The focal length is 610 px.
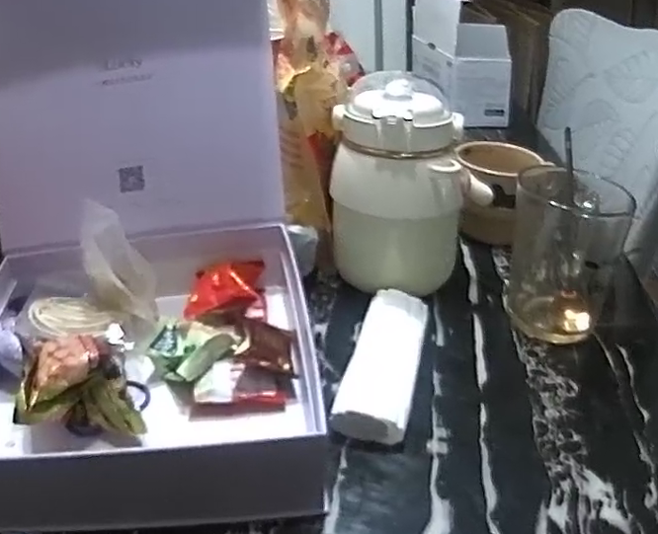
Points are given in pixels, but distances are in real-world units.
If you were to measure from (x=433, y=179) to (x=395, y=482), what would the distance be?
0.669ft

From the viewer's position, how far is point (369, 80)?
17.10 inches

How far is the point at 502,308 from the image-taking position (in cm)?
46.4

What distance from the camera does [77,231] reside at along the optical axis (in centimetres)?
43.4

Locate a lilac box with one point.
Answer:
[124,478]

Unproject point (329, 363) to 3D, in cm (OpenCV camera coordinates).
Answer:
(0.1, 6.4, 40.4)

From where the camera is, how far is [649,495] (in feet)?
0.99

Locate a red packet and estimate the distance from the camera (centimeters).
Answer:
(225, 287), 41.8 centimeters

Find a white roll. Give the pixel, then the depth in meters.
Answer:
(381, 369), 0.368 meters

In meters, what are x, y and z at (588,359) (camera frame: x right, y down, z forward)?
(0.189, 0.060, 0.410)

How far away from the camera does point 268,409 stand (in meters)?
0.36

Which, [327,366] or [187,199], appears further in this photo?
[187,199]

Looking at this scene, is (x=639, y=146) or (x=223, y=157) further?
(x=639, y=146)

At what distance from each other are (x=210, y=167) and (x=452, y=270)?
216mm

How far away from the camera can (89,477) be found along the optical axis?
261 mm

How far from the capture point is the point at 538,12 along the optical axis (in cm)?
126.3

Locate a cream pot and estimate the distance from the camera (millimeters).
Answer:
(396, 211), 417 millimeters

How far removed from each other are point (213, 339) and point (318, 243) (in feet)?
0.47

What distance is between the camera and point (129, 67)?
1.379ft

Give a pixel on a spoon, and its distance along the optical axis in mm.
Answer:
[566, 257], 388 mm

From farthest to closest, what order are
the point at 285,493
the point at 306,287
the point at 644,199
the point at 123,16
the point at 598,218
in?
the point at 644,199
the point at 306,287
the point at 123,16
the point at 598,218
the point at 285,493

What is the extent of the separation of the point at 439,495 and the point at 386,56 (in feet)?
2.98
